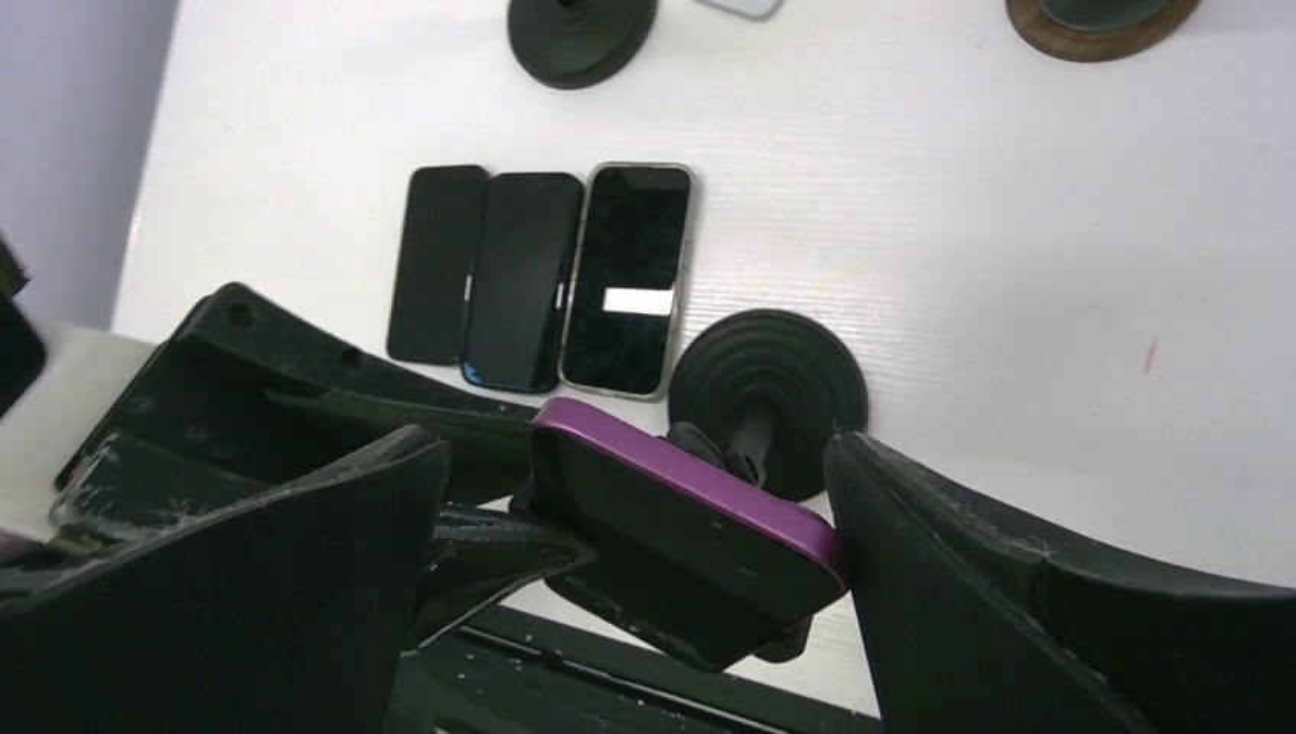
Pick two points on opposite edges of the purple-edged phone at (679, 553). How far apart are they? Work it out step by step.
Actual size ~ 7.0 cm
Edge pixels: (535, 484), (808, 616)
Size in the image = sqrt((808 - 535)**2 + (616 - 484)**2) = 303 px
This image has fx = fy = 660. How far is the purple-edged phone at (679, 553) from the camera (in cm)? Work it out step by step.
Depth = focal length * actual size / size in the image = 660 * 7.0 / 303 = 15.2 cm
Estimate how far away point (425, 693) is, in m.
0.453
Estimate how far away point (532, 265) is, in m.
0.450
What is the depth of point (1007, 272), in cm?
35.7
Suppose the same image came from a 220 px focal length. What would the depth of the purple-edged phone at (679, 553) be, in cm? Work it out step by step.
Depth = focal length * actual size / size in the image = 220 * 7.0 / 303 = 5.1 cm
